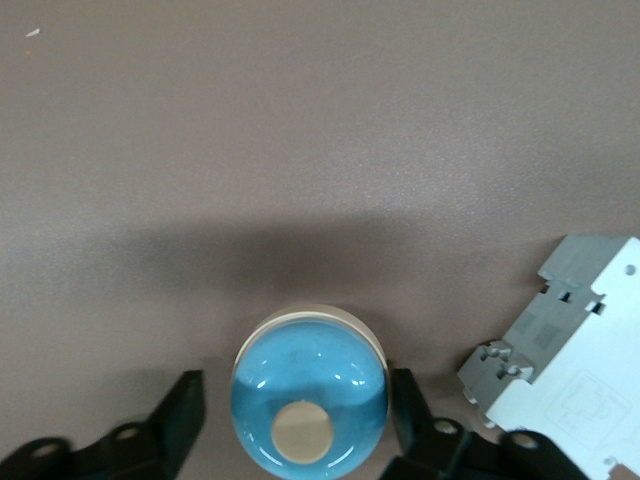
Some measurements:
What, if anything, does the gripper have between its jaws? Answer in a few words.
A shiny blue domed object, not clearly gripped
Determine the additional camera distance of the surface at (206, 381) over the glossy domed blue bell at (309, 400).
38 millimeters.
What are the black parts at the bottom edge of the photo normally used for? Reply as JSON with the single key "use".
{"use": "gripping and picking up objects"}
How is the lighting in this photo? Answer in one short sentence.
The light is soft and rather dim, with blurry shadows on the surface and bright reflections on the blue dome.
